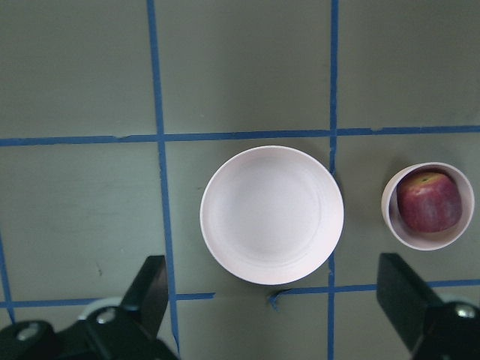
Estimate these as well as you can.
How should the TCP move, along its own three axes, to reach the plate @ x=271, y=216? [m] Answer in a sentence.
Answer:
The fingertips will meet the plate @ x=271, y=216 after a gripper-frame move of 0.018 m to the right, 0.086 m down and 0.336 m forward.
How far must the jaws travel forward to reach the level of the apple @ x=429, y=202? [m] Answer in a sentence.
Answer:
In the gripper's forward direction, the gap from the tips to the apple @ x=429, y=202 measures 0.291 m.
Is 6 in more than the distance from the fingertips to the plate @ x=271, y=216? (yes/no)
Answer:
No.
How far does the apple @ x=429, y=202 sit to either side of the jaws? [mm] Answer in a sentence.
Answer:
Compared with the fingertips, the apple @ x=429, y=202 sits off to the side by 217 mm to the right.
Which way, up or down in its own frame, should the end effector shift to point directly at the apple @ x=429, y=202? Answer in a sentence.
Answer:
In the gripper's own frame, the vertical direction toward the apple @ x=429, y=202 is down.
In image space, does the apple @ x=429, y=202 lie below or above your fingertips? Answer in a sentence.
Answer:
The apple @ x=429, y=202 appears above the fingertips in the picture.
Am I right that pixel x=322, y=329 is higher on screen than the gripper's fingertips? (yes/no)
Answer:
No.
